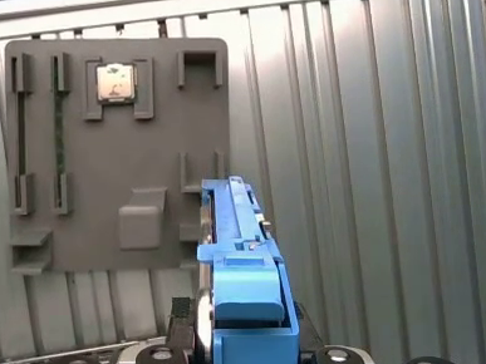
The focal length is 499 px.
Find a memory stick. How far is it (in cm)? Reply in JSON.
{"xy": [58, 124], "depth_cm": 45.5}
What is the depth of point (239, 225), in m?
0.155
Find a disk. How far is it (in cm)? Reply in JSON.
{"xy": [241, 256], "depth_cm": 12.4}
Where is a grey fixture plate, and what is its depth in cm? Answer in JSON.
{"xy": [115, 155], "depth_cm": 46.4}
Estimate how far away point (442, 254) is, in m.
0.494
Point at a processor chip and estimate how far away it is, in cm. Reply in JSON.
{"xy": [115, 83], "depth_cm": 45.2}
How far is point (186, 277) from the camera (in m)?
0.481
